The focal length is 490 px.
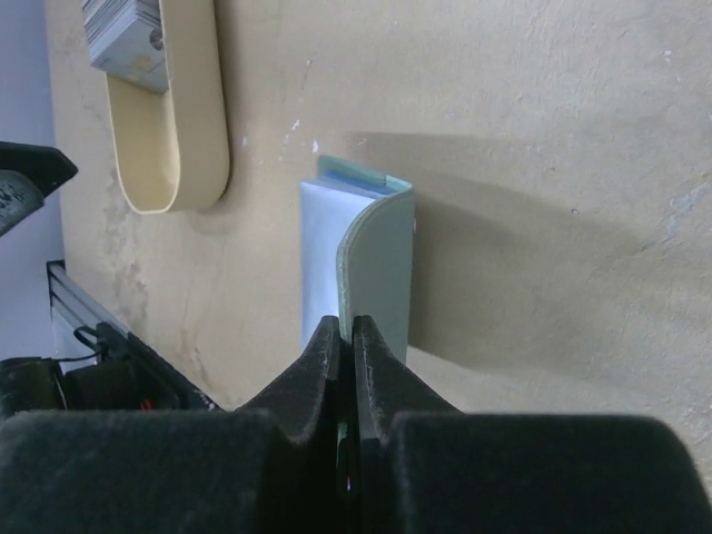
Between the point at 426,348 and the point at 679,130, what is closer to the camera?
the point at 679,130

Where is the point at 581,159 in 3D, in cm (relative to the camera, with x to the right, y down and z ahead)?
(8.7, -4.1, 18.6)

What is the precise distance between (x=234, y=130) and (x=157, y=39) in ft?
0.239

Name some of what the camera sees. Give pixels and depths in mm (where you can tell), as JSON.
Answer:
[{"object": "tan tray", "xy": [172, 122]}, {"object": "credit cards", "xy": [126, 39], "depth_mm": 315}]

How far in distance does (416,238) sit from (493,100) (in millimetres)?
74

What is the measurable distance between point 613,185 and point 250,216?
0.232 m

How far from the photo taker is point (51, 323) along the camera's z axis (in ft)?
2.318

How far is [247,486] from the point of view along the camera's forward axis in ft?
0.103

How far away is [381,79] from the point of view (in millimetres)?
245

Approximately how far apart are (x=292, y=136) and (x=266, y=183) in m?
0.039

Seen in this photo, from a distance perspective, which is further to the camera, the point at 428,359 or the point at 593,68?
the point at 428,359

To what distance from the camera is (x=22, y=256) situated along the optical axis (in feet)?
2.149

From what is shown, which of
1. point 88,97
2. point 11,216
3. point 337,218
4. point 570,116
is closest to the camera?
point 11,216

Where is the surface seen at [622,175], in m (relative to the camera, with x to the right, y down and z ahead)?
(0.098, -0.034, 0.177)

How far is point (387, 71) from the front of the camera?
24.2 centimetres

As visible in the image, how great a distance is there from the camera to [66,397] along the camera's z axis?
442 millimetres

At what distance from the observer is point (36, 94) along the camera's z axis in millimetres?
607

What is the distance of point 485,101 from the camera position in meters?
0.210
